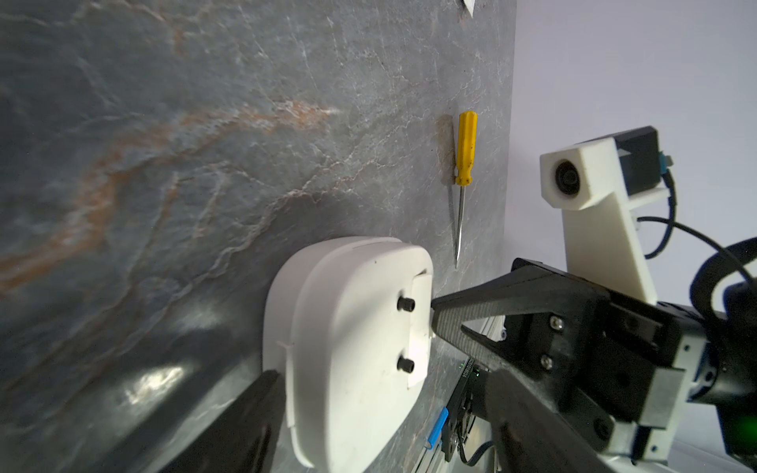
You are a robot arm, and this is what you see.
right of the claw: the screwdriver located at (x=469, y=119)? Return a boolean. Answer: True
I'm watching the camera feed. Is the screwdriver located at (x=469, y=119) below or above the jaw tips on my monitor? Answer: Above
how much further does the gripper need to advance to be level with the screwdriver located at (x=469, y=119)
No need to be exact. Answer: 8in
